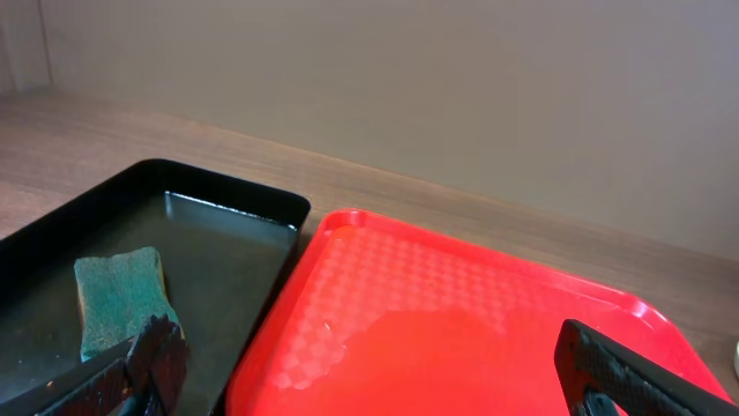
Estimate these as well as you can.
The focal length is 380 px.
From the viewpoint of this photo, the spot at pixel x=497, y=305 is 15 inches away.
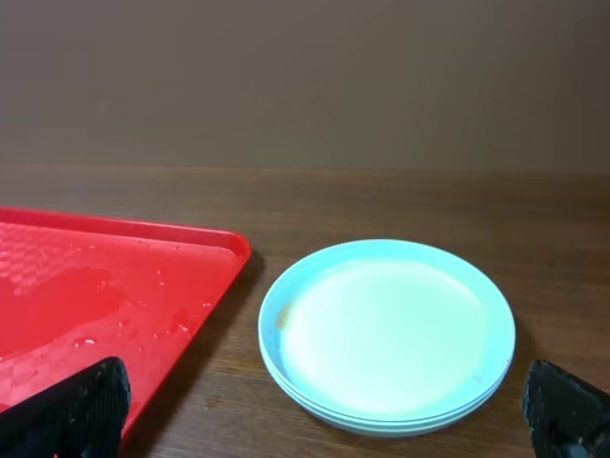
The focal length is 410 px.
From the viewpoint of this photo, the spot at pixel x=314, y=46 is 21 inches away.
